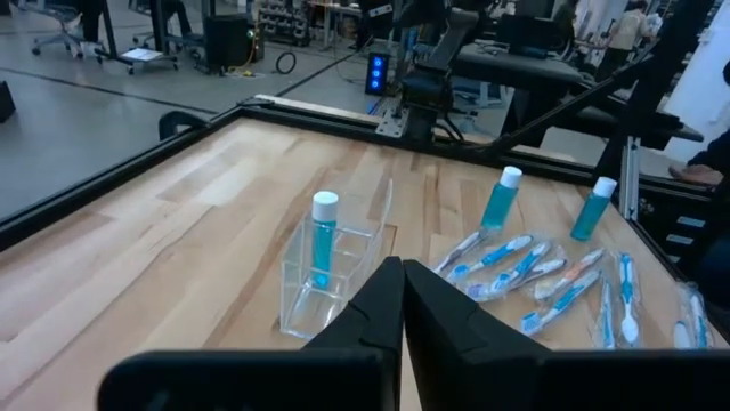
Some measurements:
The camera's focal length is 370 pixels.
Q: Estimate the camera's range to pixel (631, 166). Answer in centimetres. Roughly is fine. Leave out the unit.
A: 62
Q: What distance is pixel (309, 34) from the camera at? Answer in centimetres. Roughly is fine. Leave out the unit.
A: 434
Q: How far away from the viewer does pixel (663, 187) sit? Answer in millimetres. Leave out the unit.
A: 714
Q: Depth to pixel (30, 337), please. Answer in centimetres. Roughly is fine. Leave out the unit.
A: 26
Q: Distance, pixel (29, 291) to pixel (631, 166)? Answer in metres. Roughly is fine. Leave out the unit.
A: 0.80
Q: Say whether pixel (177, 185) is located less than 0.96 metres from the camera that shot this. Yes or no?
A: yes
